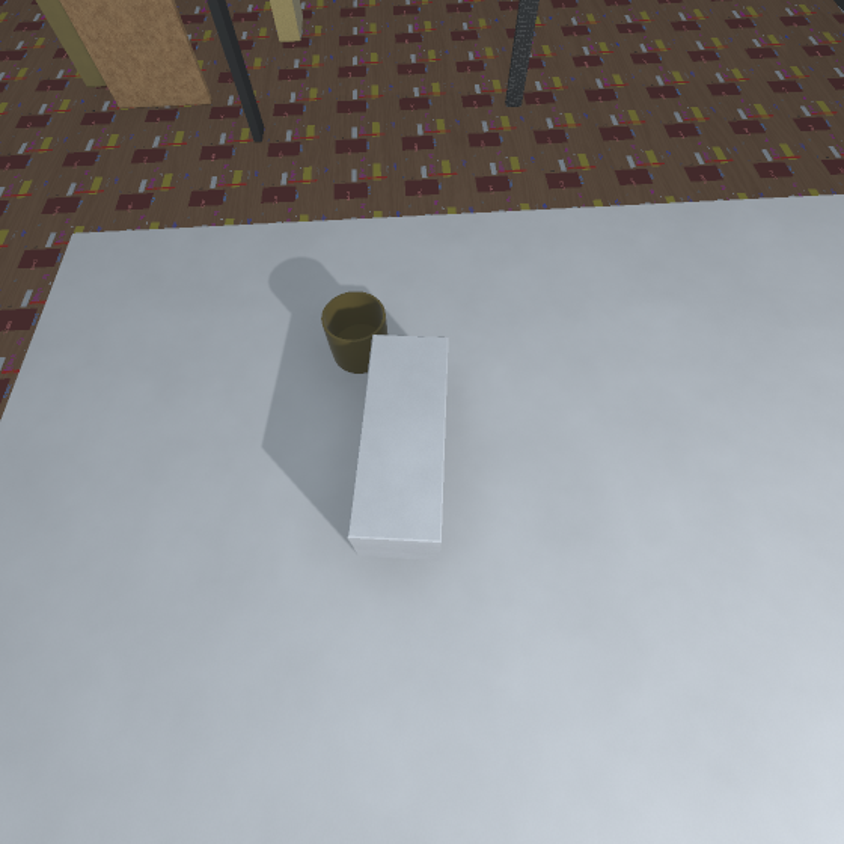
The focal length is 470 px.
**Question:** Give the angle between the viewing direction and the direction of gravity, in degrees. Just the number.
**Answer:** 27

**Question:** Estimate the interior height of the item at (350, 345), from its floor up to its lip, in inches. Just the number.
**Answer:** 1.3

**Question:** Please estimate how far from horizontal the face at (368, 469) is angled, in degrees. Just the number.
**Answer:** 0

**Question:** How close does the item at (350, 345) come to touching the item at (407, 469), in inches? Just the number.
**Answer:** 0.2

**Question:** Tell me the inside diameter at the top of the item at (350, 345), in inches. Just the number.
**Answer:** 1.5

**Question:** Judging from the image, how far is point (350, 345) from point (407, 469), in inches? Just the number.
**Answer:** 3.9

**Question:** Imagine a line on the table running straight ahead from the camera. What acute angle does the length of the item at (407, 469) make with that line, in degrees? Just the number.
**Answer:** 4

